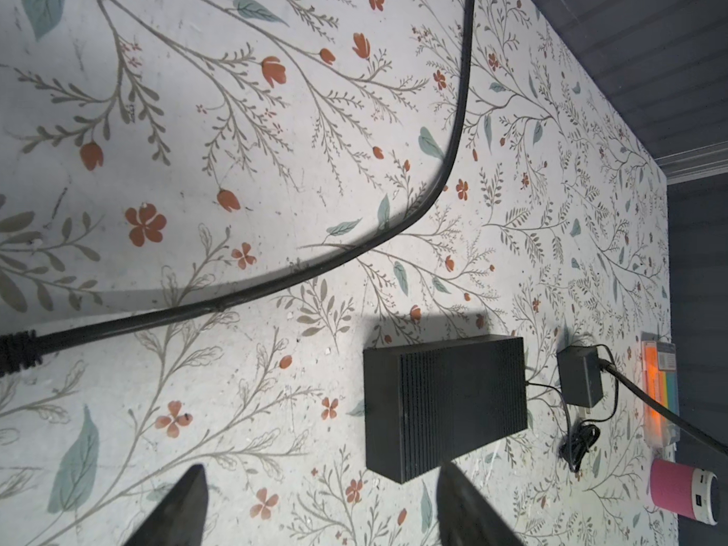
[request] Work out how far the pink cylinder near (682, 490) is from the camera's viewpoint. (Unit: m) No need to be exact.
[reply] Approx. 0.52 m.
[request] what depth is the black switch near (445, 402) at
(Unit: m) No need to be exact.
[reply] Approx. 0.22 m.
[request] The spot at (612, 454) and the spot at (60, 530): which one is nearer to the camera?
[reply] The spot at (60, 530).
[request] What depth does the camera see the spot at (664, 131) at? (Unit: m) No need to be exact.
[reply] Approx. 0.67 m.
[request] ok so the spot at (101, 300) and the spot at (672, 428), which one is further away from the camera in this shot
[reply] The spot at (672, 428).
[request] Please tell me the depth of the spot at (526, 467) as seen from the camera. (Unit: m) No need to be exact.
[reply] Approx. 0.33 m.
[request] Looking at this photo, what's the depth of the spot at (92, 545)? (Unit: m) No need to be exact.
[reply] Approx. 0.12 m.
